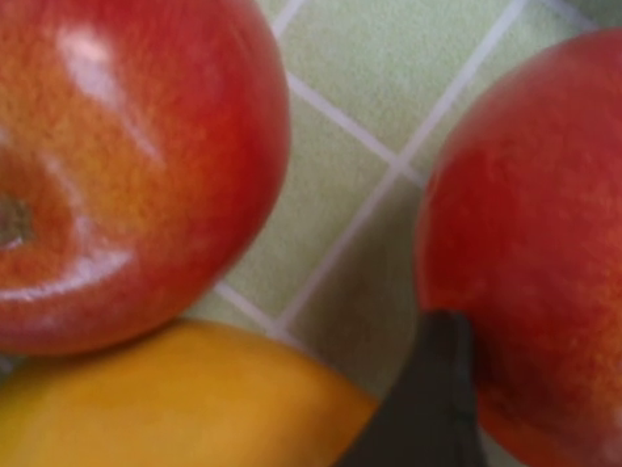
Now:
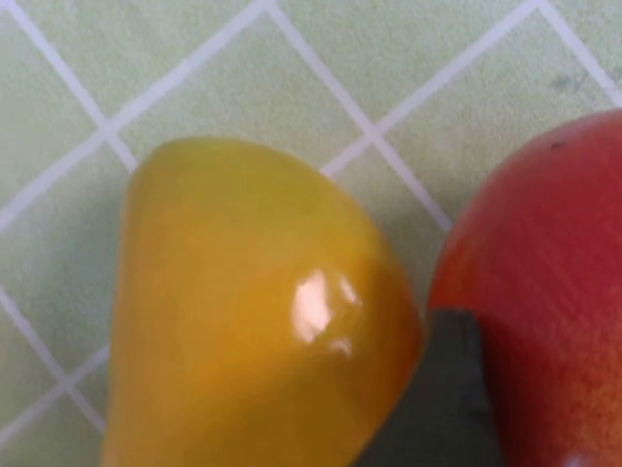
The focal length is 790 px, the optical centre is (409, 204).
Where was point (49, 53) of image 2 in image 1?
out of view
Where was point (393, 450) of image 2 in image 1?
on the gripper
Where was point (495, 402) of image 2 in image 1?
on the gripper
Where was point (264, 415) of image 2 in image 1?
out of view
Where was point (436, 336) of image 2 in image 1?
on the gripper
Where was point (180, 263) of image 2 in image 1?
out of view
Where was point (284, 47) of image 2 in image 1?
out of view
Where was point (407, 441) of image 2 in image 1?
on the gripper
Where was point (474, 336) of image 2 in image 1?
on the gripper
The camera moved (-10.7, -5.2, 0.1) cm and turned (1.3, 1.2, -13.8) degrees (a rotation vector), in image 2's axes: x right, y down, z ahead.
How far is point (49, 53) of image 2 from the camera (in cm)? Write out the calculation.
Same point in image 1: out of view, so can't triangulate
Depth by eye ≈ 19.0 cm
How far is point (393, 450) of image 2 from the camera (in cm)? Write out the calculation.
Same point in image 1: it moves with the camera, so can't triangulate
Depth by eye ≈ 7.5 cm
